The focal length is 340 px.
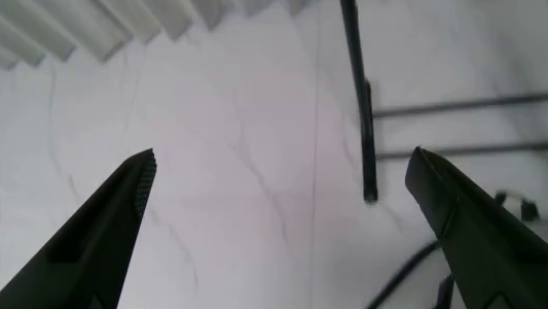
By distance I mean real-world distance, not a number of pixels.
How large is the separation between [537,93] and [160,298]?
1245 millimetres

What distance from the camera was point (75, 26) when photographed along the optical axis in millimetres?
1386

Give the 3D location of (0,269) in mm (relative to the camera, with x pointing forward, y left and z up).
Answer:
(1221, 1073, -450)

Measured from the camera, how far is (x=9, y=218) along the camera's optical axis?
4.319 ft

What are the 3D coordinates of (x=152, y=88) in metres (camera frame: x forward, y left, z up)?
(1.396, 0.513, 0.280)

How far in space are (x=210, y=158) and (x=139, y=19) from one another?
0.709 m

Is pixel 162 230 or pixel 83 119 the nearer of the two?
pixel 162 230

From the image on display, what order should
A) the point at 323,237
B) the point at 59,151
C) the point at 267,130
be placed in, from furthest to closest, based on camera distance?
the point at 59,151
the point at 267,130
the point at 323,237

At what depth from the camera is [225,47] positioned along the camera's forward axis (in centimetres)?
136.8

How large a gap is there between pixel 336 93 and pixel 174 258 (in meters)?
0.764

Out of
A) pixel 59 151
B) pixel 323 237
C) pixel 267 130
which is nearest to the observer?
pixel 323 237

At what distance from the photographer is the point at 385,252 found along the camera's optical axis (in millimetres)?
907

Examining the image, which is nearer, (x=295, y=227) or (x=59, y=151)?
(x=295, y=227)

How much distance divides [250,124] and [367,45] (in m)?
0.484

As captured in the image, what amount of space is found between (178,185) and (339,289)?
636mm

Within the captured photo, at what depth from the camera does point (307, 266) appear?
946 millimetres

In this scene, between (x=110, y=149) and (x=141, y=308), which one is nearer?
(x=141, y=308)

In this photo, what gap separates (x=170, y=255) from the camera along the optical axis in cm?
106.6

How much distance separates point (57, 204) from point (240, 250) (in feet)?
2.689

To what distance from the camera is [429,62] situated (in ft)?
3.581

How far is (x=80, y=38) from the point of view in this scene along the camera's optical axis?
4.692ft

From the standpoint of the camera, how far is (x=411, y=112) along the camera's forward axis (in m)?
1.035

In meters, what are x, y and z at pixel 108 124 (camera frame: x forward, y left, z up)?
(1.385, 0.704, 0.129)
